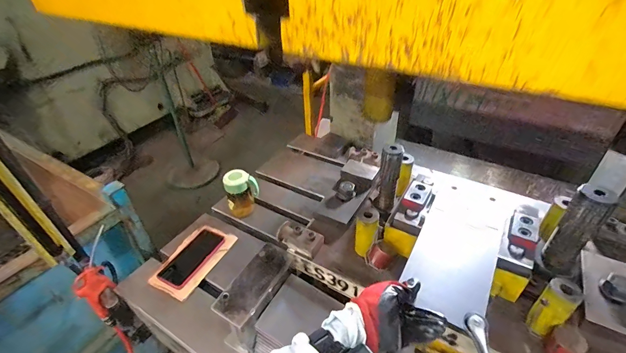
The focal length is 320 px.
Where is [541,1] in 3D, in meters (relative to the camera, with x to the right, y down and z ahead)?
(0.104, -0.079, 0.145)

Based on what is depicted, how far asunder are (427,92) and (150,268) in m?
0.726

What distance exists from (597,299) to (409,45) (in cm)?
59.9

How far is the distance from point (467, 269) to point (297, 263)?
0.307 m

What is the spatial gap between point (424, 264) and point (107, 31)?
2.166 metres

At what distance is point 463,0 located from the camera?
0.525 feet

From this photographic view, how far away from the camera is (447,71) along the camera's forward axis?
18.3cm

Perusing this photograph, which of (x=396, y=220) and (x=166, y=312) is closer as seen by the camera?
(x=396, y=220)

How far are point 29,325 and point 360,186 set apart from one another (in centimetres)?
96.3

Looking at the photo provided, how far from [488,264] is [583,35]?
17.34 inches

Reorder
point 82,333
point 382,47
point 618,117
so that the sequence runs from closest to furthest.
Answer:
point 382,47 < point 618,117 < point 82,333

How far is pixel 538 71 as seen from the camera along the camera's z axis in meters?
0.159

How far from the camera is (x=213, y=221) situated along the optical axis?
908 mm

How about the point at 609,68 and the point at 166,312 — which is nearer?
the point at 609,68

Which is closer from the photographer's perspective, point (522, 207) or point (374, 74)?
point (374, 74)

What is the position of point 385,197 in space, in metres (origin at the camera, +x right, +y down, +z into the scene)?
(0.146, 0.041, 0.644)

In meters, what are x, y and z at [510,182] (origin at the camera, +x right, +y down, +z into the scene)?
(0.807, 0.024, 1.303)

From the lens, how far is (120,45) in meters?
2.080

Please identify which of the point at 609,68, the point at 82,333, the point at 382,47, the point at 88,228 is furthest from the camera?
the point at 82,333

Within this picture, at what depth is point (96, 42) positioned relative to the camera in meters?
1.964

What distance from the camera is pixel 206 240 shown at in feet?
2.801

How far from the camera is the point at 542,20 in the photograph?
0.148 meters

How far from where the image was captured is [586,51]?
0.146 meters
